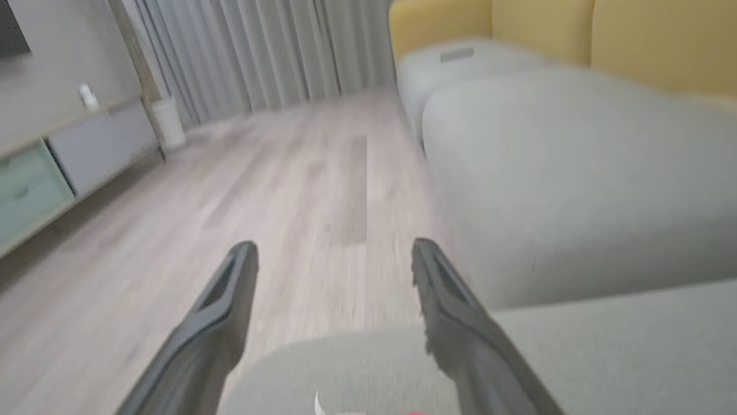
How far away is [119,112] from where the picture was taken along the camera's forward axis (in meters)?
2.36

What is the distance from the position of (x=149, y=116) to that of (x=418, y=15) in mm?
2009

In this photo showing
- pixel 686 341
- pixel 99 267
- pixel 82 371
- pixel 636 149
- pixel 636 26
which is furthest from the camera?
pixel 99 267

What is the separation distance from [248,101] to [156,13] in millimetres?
1097

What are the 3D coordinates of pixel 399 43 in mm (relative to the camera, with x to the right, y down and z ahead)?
(209, -1117, 2759)

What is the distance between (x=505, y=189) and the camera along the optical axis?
0.76m

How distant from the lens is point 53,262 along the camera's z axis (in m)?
1.66

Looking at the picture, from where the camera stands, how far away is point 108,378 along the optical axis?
38.27 inches

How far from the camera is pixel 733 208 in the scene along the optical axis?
1.930 feet

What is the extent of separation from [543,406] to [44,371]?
1434mm

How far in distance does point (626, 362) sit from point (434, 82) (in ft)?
4.88

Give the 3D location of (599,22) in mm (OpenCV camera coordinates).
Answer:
(787, -633, 1424)

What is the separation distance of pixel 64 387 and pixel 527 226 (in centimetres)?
120.0

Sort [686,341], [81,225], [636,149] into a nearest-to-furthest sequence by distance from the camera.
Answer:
[686,341]
[636,149]
[81,225]

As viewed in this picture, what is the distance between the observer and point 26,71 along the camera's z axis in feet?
7.02

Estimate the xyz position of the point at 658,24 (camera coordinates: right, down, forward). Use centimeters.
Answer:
(78.4, -49.8, 113.2)

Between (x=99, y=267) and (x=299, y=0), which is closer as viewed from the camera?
(x=99, y=267)

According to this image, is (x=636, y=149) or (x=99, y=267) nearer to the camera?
(x=636, y=149)

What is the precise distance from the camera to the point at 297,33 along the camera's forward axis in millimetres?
3518

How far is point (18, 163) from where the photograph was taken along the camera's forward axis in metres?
1.62

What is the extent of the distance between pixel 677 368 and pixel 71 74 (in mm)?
3287

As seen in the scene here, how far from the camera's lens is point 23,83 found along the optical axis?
2.11 metres
